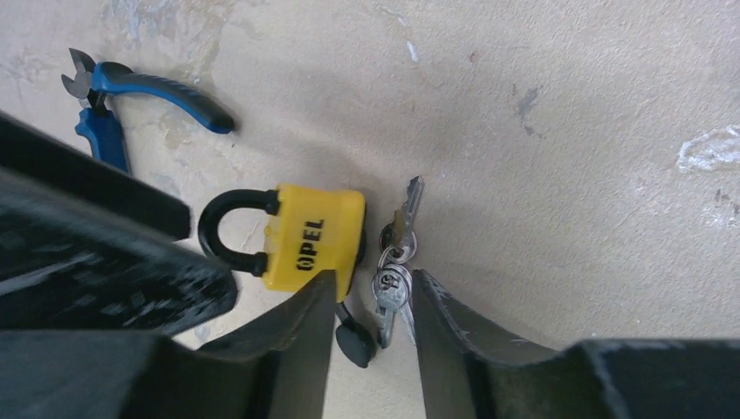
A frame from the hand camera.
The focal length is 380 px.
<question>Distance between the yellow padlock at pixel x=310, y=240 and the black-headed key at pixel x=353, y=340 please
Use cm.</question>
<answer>5.5 cm</answer>
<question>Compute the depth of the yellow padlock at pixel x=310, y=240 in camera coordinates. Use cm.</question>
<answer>16.7 cm</answer>
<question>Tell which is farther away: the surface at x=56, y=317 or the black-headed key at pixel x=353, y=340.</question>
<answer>The black-headed key at pixel x=353, y=340</answer>
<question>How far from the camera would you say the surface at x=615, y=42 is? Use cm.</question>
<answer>12.9 cm</answer>
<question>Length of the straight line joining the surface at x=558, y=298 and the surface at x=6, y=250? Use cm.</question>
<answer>16.0 cm</answer>
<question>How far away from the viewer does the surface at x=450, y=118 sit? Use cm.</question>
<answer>15.7 cm</answer>
